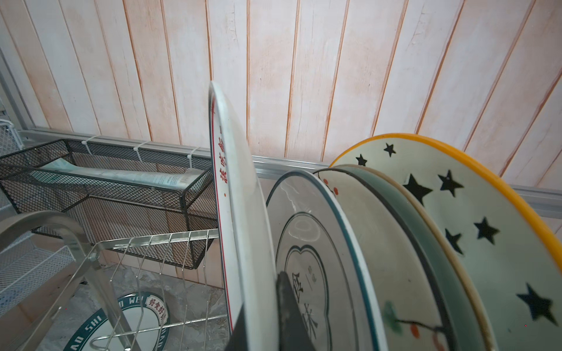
Q: How much farther from the viewer is the surface at (x=49, y=164) than the surface at (x=348, y=261)?
A: 9.2 in
Q: Say the depth of the surface at (x=355, y=314).
A: 3.4 in
Q: I'm wondering how far the surface at (x=313, y=79) is from the surface at (x=49, y=164).
A: 18.0 in
Q: what is distance of the surface at (x=150, y=266) to the camera
A: 23.8 in
Q: i need the depth for the surface at (x=313, y=79)
A: 12.6 in
